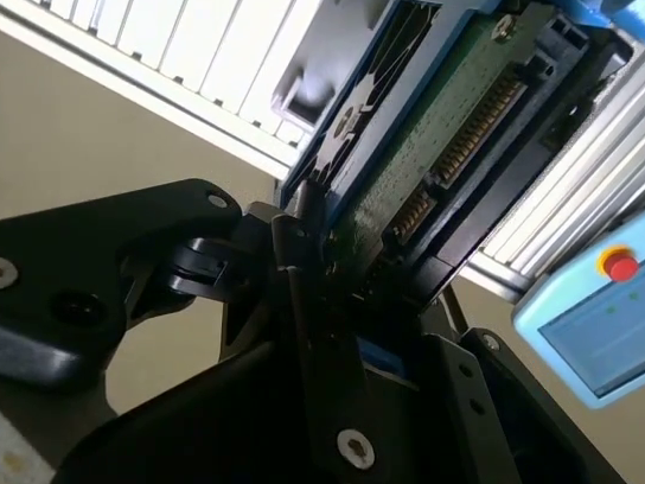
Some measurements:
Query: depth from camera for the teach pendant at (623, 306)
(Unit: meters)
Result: 0.52 metres.
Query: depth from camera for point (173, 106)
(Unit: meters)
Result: 0.45 metres.
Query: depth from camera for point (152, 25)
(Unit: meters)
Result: 0.41 metres.
